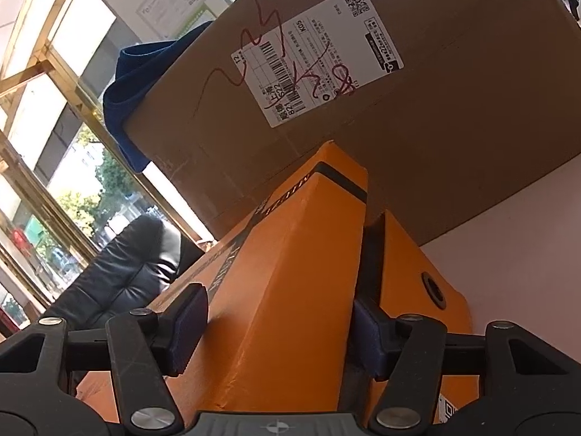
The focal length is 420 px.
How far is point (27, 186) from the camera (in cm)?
248.3
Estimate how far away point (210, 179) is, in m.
0.402
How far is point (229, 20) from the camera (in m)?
0.325
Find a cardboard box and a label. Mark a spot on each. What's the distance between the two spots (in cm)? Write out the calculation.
Cardboard box: pixel (499, 89), depth ≈ 28.4 cm
Label: pixel (313, 59), depth ≈ 31.7 cm
Offset in the image plane ≈ 14.7 cm
Depth offset = 31.7 - 28.4 = 3.3 cm
Total distance = sqrt(offset in the image plane^2 + depth offset^2) = sqrt(14.7^2 + 3.3^2) = 15.1 cm
